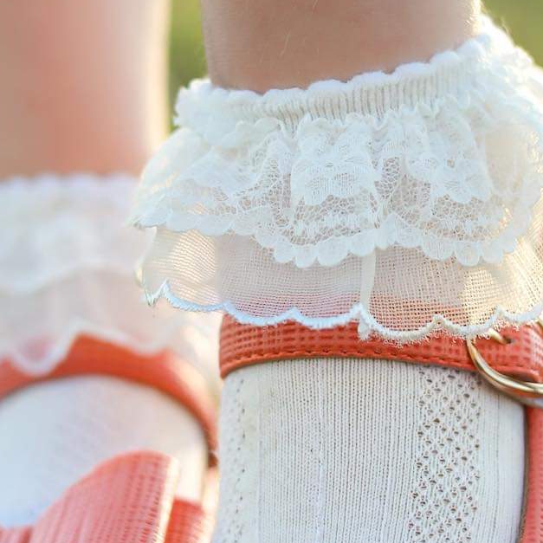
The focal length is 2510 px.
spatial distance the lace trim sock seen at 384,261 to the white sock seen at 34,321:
0.14m
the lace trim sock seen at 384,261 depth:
0.46m
